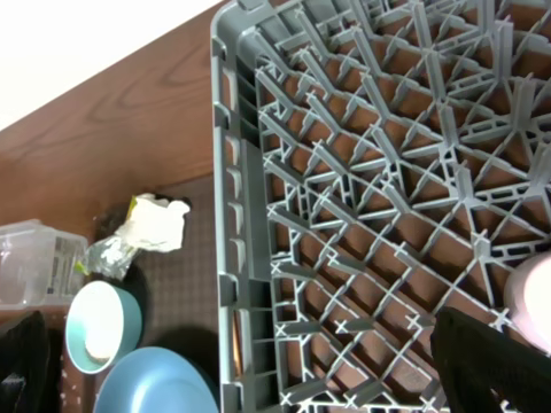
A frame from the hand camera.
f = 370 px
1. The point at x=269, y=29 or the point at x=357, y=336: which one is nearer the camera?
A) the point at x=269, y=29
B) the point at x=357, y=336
B)
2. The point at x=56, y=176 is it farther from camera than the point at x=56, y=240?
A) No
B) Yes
B)
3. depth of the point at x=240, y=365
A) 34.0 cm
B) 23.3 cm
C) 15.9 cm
A)
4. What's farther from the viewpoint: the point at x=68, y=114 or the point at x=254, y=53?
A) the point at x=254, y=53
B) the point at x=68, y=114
B)
